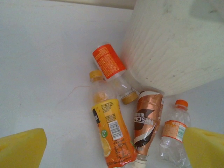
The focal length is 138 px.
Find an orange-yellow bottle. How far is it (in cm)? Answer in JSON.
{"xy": [112, 134], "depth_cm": 25.9}
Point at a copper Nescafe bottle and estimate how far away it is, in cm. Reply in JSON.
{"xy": [147, 120], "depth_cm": 28.9}
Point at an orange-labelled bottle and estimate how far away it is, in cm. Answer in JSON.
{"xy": [109, 62], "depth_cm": 31.7}
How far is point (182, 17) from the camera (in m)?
0.162
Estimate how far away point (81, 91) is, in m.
0.337
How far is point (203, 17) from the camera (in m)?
0.146
